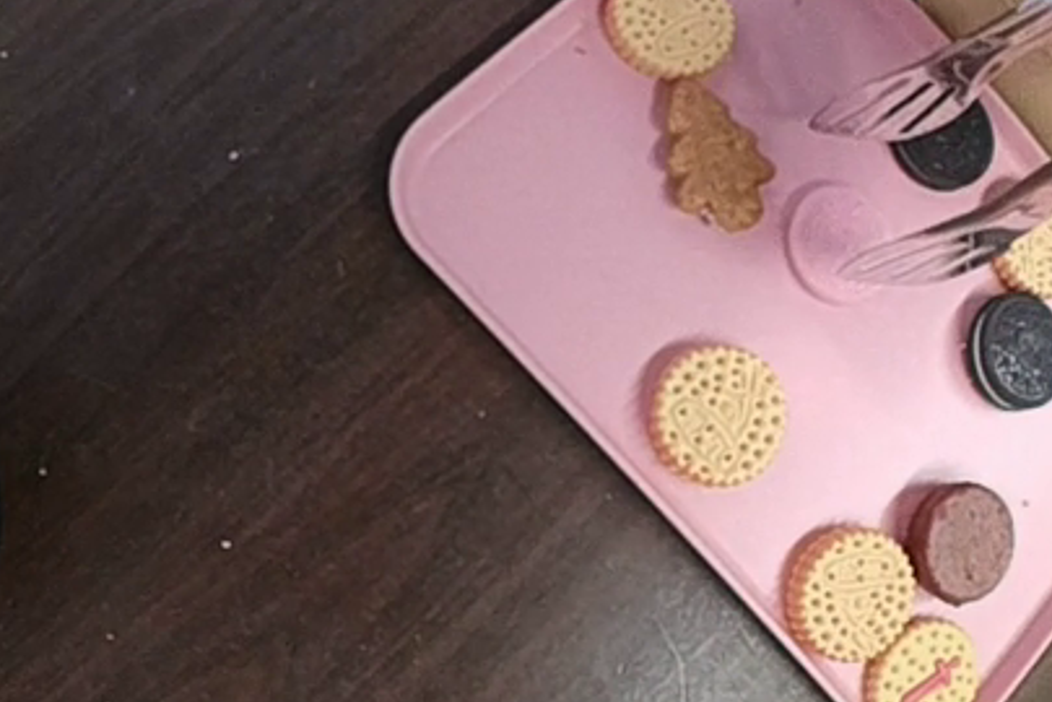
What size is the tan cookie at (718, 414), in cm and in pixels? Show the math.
Physical size ≈ 4.6 cm
Edges: (707, 485), (729, 349)
Size in pixels = sqrt((729 - 707)^2 + (485 - 349)^2) = 138 px
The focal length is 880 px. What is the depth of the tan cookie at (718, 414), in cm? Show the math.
Depth = focal length * physical size / size in pixels = 880 * 4.6 / 138 = 29.3 cm
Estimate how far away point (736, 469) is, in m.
0.278
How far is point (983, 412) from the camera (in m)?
0.294
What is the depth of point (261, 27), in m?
0.302
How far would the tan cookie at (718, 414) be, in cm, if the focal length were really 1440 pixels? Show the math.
Depth = focal length * physical size / size in pixels = 1440 * 4.6 / 138 = 48.0 cm
